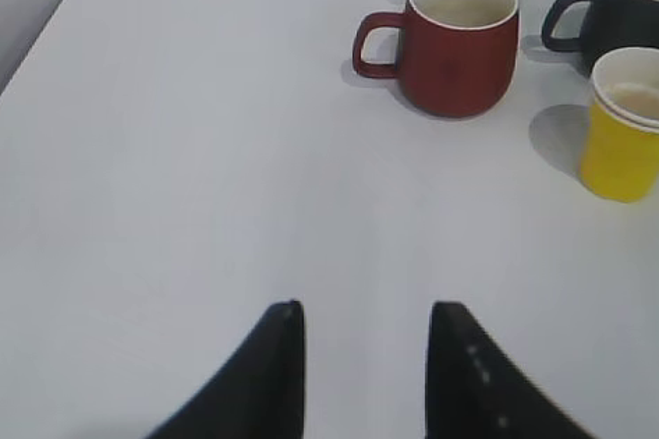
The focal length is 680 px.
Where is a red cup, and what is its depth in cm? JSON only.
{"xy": [475, 71], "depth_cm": 46.8}
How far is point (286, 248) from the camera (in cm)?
42.7
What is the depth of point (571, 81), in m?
0.545
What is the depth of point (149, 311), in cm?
39.5
